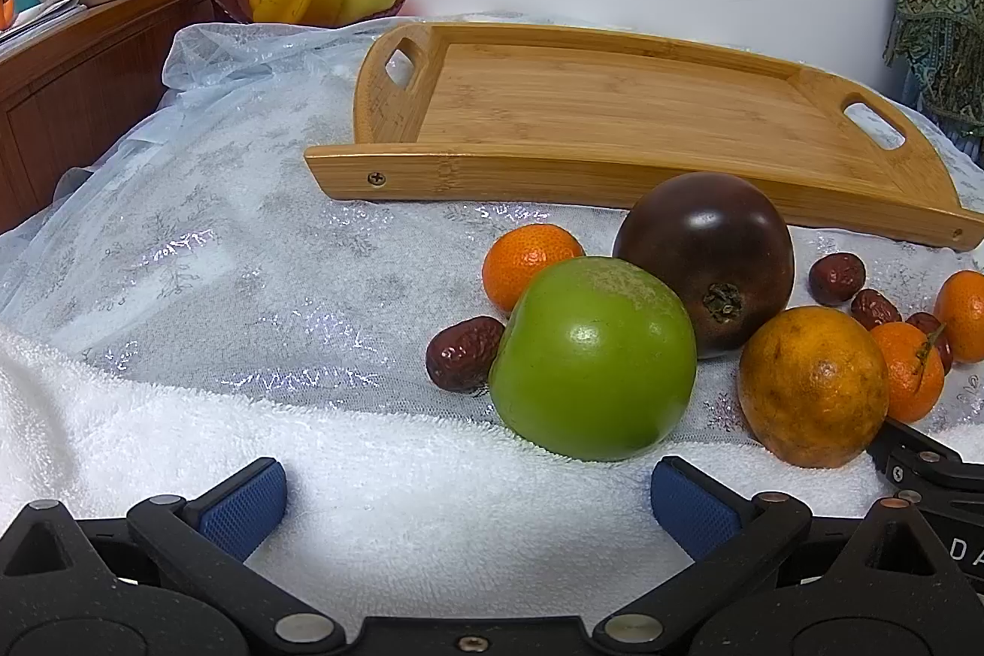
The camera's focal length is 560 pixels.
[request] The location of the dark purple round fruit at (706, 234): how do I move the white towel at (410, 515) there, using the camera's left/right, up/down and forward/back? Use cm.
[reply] right by 8.9, up by 7.7 and forward by 2.3
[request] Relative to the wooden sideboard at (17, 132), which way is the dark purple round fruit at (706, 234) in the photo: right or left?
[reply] right
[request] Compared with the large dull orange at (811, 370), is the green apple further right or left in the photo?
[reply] left
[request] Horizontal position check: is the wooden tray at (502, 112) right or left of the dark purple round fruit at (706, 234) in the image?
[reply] left
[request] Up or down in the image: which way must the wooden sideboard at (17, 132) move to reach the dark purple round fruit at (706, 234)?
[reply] down
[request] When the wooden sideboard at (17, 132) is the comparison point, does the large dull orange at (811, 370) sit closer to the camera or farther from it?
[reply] closer
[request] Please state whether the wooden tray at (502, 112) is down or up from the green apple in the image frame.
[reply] up
